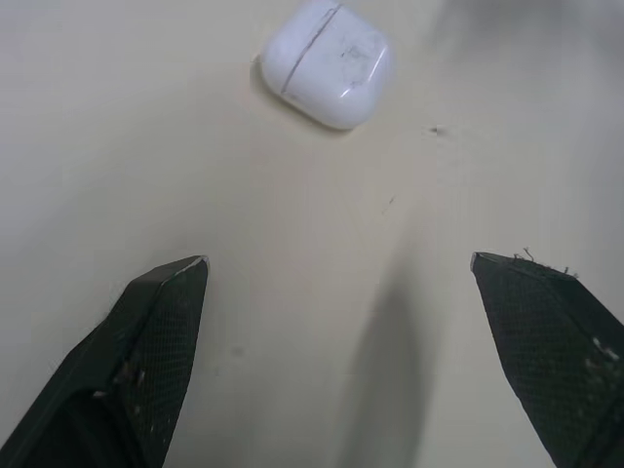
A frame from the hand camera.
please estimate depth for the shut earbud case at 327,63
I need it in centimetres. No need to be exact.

14

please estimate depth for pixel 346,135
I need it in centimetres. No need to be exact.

16

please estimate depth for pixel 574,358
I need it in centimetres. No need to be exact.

6

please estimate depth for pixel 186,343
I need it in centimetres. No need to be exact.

8

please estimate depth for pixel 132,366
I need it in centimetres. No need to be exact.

6

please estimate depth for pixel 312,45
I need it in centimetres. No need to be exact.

14

